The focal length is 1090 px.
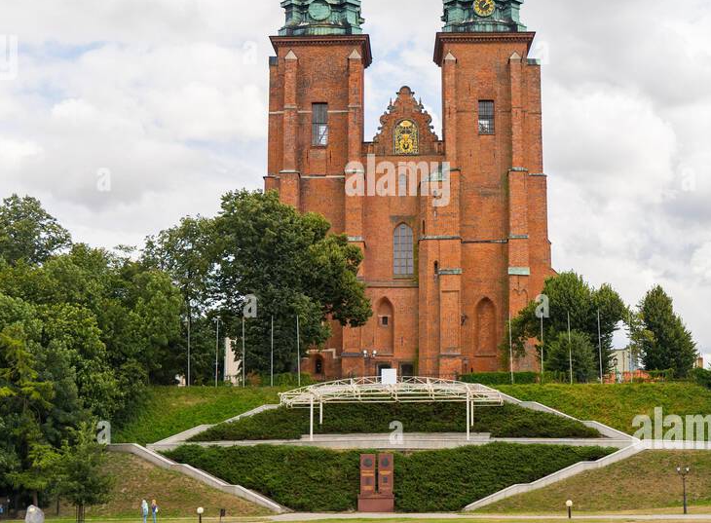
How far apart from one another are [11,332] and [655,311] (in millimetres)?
40637

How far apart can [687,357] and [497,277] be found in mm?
13158

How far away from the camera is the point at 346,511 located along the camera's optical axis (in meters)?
45.0

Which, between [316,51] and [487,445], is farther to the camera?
[316,51]

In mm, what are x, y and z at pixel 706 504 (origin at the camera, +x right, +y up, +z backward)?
(13733, -9519, -42618)

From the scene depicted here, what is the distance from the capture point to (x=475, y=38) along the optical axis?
7428 centimetres

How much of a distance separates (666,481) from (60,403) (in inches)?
994

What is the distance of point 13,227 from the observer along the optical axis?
7339cm

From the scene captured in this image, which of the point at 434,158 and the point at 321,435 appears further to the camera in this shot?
the point at 434,158

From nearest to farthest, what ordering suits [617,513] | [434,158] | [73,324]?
[617,513] < [73,324] < [434,158]

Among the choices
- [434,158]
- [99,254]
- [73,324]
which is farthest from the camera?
[434,158]

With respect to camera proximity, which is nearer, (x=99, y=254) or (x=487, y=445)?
(x=487, y=445)

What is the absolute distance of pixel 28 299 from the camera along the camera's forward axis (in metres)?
54.3

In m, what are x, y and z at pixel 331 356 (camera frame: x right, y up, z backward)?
(-1.53, -6.19, -71.41)

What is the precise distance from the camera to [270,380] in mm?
61979

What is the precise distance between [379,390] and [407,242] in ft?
75.0

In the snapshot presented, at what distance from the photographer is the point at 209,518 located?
42.0 meters

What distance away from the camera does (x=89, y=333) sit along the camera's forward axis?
50.6 m

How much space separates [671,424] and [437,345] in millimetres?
19933

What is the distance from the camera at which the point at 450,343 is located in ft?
229

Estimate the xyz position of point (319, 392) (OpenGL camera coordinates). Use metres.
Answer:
(-1.68, -6.26, -52.52)

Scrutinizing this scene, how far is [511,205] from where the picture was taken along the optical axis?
2833 inches

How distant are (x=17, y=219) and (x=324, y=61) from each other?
76.7ft
